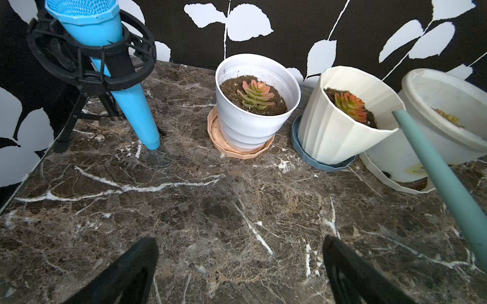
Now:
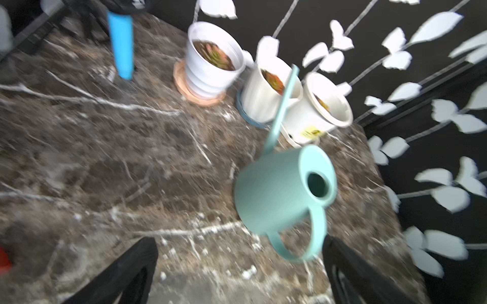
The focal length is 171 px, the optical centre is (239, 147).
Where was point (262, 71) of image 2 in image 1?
[327, 92]
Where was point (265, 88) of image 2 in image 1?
[340, 120]
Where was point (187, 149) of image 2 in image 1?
[236, 236]
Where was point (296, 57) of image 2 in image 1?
[369, 54]
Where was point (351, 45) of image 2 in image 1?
[469, 7]
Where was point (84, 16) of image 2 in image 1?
[102, 96]
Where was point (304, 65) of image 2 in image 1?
[382, 61]
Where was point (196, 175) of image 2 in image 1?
[255, 281]
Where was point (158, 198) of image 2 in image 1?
out of view
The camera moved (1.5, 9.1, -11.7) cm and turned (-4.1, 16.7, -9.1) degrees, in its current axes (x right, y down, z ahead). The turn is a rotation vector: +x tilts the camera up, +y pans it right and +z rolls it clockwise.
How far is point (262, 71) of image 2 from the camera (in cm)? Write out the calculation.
In image 1: (327, 92)
Lens distortion: small, but non-square pixels can throw off triangulation
Estimated depth ≈ 44.0 cm
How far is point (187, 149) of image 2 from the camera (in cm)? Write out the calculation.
In image 1: (236, 236)
Lens distortion: small, but non-square pixels can throw off triangulation
Estimated depth ≈ 35.6 cm
